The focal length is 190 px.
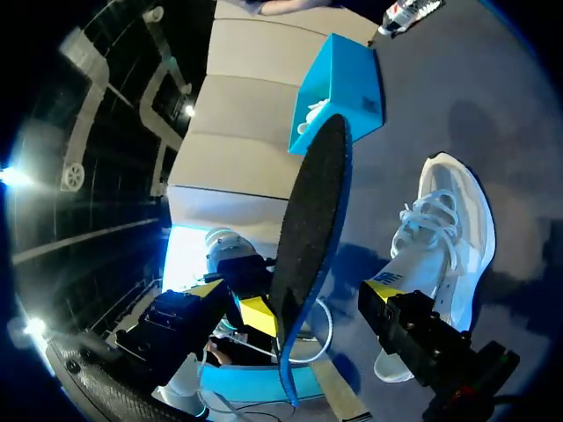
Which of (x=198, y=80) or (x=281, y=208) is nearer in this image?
(x=281, y=208)

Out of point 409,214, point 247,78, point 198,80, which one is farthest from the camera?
point 198,80

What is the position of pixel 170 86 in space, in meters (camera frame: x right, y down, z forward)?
(-3.495, -3.670, 3.367)

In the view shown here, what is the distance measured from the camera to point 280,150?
1.919 meters

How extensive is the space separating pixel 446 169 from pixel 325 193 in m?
0.179

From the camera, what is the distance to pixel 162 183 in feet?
14.967

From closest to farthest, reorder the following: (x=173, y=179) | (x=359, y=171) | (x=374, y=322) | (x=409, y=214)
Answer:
(x=374, y=322)
(x=409, y=214)
(x=359, y=171)
(x=173, y=179)

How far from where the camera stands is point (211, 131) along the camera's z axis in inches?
69.06

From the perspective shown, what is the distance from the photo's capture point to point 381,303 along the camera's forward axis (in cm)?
7.9

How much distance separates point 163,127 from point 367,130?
5828 millimetres

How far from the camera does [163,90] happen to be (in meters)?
3.189

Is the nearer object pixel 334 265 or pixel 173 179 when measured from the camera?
pixel 334 265

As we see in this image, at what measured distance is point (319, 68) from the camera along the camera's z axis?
19.28 inches

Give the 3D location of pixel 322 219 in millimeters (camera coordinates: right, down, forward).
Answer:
(14, 1, 89)

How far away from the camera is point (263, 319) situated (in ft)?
0.416

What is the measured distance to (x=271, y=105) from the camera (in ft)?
6.088

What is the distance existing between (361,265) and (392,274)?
277 mm

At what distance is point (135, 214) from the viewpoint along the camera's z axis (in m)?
3.641

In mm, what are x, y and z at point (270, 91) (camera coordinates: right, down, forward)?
(-279, -1484, 1836)

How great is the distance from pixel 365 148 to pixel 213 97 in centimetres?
208.9

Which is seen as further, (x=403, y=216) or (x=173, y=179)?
(x=173, y=179)

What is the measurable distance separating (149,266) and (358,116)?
634.5 cm

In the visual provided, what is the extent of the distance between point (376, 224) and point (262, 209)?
1.572m
